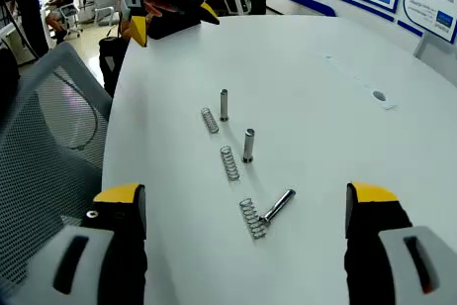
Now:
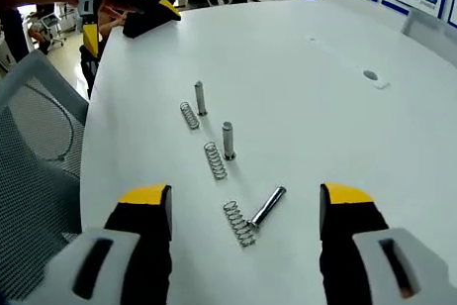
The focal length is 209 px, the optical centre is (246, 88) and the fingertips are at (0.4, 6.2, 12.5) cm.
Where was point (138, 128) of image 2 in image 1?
[162, 127]
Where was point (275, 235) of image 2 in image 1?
[284, 230]
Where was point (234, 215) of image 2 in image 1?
[249, 211]
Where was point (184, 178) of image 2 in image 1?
[200, 177]
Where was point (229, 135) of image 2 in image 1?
[251, 140]
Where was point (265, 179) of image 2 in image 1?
[277, 182]
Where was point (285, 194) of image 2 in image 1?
[294, 196]
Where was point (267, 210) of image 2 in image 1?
[278, 209]
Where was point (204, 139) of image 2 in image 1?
[222, 142]
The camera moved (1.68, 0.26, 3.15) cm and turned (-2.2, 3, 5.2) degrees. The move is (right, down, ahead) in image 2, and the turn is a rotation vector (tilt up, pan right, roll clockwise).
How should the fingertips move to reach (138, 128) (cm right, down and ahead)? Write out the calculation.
Match in image 1: (162, 127)
Lens distortion: too large to triangulate
Depth ≈ 28.9 cm
Right of the camera ≈ -16.7 cm
Down from the camera ≈ 6.1 cm
From the fingertips = (right, down, depth) - fingertips = (-16.7, 6.1, 28.9) - (0.4, 6.2, 12.5) = (-17.1, -0.1, 16.4) cm
Would closing now pinch that exact spot? no
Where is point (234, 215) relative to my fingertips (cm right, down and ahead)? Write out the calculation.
Match in image 1: (249, 211)
Lens distortion: too large to triangulate
Depth ≈ 19.2 cm
Right of the camera ≈ -1.3 cm
Down from the camera ≈ 13.4 cm
From the fingertips = (right, down, depth) - fingertips = (-1.3, 13.4, 19.2) - (0.4, 6.2, 12.5) = (-1.7, 7.2, 6.7) cm
Would closing now pinch that exact spot? no
